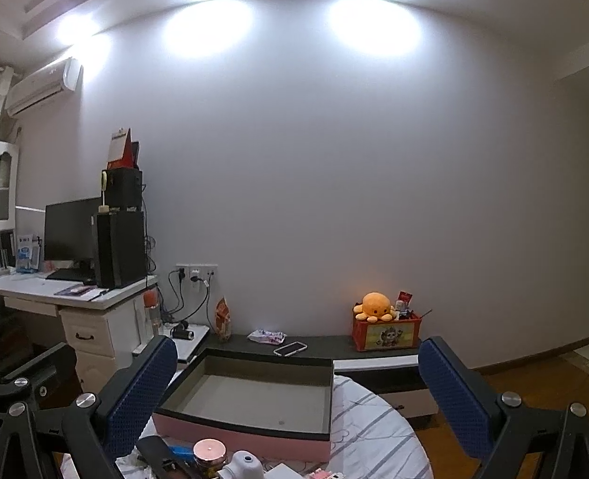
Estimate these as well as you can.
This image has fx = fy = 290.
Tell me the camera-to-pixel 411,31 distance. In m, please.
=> 1.4
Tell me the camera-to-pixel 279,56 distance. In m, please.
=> 1.4
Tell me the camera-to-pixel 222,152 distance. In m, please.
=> 1.4
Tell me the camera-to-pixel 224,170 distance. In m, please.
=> 1.4
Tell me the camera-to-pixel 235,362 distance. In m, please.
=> 0.6
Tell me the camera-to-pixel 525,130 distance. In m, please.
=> 1.4
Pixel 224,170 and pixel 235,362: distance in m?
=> 1.1
